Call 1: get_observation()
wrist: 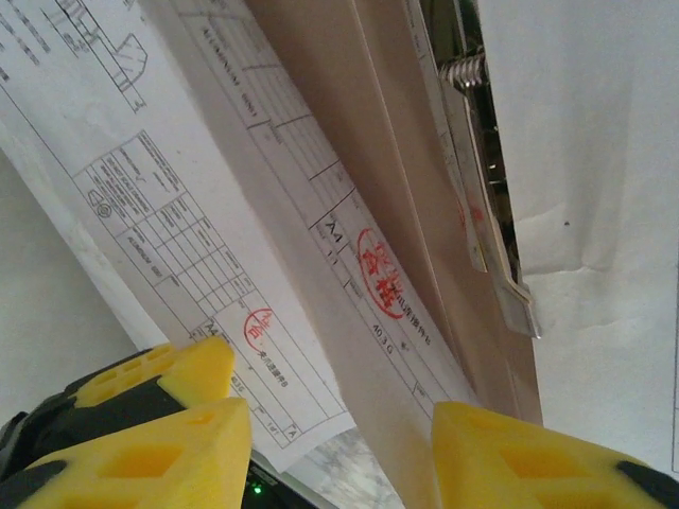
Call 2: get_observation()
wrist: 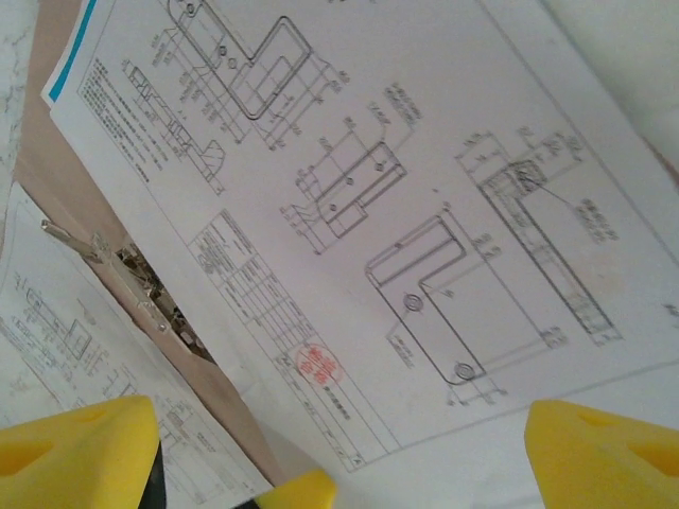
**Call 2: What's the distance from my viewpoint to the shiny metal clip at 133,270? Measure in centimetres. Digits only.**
26.3

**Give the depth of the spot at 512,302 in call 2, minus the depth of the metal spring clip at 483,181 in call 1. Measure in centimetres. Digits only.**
4.9

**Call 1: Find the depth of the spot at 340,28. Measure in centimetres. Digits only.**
11.1

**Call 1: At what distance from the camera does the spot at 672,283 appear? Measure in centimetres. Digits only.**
8.9

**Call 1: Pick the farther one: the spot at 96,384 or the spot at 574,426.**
spot at 96,384

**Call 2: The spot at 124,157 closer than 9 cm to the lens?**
no

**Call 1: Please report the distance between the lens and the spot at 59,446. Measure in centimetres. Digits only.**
15.2

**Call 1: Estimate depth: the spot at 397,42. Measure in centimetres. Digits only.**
10.2

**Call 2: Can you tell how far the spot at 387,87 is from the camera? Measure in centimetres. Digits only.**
14.8

